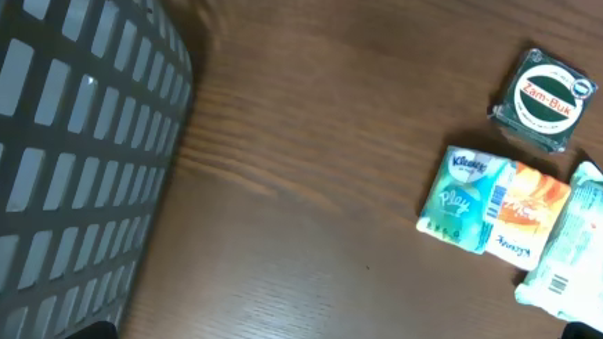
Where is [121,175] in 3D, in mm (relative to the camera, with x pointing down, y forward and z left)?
(4, 287, 111)

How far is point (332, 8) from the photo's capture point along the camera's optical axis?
0.40m

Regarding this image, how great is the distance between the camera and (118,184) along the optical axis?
0.948 feet

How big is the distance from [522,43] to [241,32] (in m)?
0.24

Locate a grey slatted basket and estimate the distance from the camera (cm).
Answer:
[26, 148], 18.6 cm

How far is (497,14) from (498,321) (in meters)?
0.26

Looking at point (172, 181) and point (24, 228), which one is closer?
point (24, 228)

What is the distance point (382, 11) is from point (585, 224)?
242 millimetres

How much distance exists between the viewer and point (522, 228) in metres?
0.34

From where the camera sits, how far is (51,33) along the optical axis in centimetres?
18.1

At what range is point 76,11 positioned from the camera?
196 mm

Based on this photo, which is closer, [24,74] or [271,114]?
[24,74]

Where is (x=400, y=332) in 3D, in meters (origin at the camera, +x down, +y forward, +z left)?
(0.137, 0.367, -0.083)

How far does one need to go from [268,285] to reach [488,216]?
18.7 cm

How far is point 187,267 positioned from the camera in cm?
38.8

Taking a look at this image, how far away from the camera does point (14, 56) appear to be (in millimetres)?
166

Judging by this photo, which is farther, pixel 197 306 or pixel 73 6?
pixel 197 306

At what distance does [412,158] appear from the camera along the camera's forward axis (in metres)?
0.38
